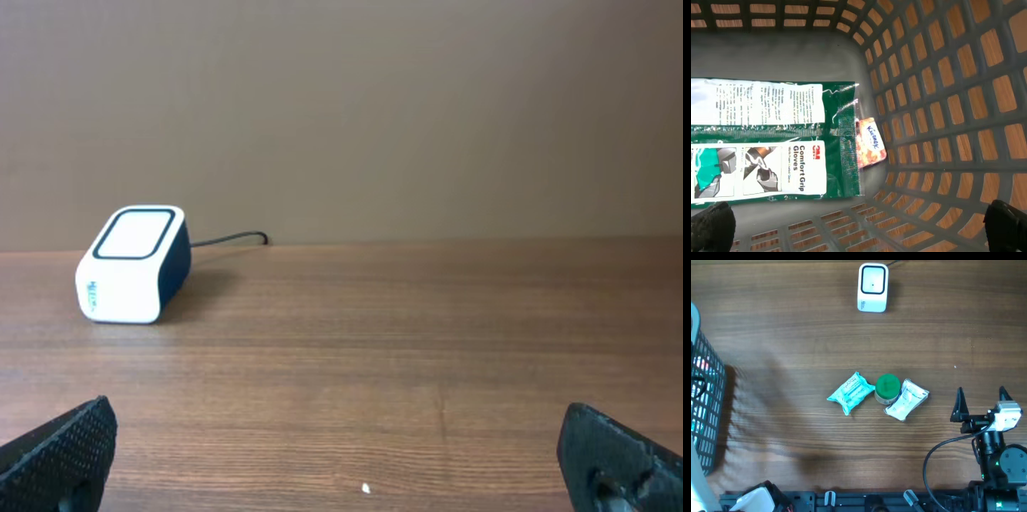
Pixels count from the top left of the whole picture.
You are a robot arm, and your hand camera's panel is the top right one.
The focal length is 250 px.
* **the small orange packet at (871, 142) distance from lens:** 29.6 centimeters.
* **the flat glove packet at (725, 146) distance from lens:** 25.5 centimeters.
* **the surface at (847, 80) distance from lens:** 31.4 centimeters.
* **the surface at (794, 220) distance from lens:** 26.3 centimeters.
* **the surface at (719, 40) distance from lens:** 27.7 centimeters.
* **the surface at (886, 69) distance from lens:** 28.0 centimeters.
